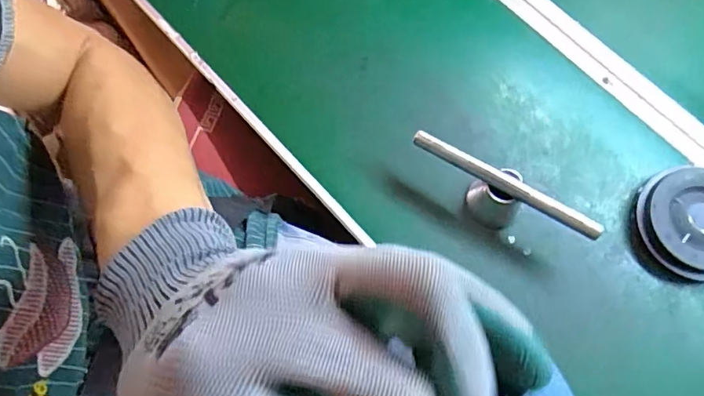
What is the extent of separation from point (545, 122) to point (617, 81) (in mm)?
109

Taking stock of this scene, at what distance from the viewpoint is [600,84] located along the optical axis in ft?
1.92

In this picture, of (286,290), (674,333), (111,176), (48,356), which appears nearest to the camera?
(286,290)

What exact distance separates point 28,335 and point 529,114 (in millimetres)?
505

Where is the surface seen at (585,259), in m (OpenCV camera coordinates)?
(0.252, 0.066, 0.525)

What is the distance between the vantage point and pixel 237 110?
23.75 inches

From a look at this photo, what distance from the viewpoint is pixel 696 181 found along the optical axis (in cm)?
51.5

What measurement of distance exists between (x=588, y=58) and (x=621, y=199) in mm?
179

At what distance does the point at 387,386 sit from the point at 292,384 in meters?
0.02

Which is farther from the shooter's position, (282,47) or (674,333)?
(282,47)

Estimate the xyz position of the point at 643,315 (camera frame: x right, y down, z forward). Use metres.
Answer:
(0.303, 0.122, 0.503)

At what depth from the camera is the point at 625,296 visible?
50.8 centimetres

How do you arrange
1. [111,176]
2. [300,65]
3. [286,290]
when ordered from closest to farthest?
[286,290] → [111,176] → [300,65]

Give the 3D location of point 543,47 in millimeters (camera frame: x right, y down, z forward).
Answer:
(234, -184, 602)

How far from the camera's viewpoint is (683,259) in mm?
492

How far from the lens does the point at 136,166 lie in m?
0.25

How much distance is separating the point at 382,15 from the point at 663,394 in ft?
1.74

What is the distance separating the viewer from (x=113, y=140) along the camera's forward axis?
0.870 feet

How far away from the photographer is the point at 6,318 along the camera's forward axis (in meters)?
0.27

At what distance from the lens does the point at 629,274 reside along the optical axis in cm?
51.3

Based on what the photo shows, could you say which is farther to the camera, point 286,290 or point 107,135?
point 107,135

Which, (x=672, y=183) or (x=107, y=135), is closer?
(x=107, y=135)

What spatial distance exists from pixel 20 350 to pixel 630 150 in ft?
1.92
